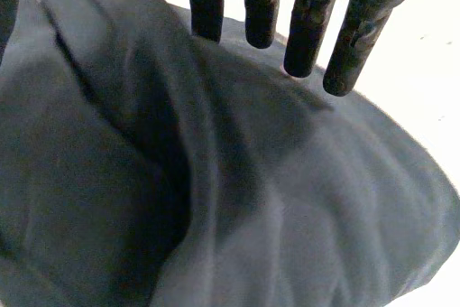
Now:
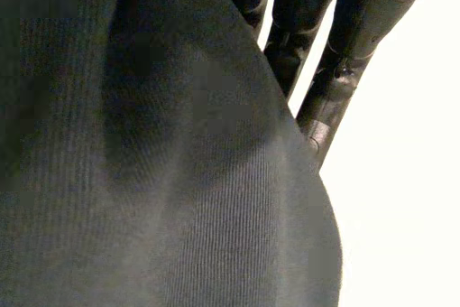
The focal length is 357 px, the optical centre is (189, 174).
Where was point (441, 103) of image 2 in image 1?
out of view
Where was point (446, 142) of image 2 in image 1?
out of view
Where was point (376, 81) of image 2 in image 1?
out of view
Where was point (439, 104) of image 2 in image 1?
out of view
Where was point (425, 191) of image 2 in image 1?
out of view
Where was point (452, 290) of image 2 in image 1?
out of view
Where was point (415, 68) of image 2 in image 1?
out of view
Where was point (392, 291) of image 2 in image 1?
out of view
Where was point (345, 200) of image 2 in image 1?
out of view
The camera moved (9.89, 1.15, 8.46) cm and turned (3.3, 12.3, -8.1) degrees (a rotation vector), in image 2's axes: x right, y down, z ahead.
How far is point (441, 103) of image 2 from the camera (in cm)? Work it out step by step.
In image 1: out of view, so can't triangulate
Depth: about 49.2 cm
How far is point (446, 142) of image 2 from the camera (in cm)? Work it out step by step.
In image 1: out of view, so can't triangulate
Depth: about 49.4 cm
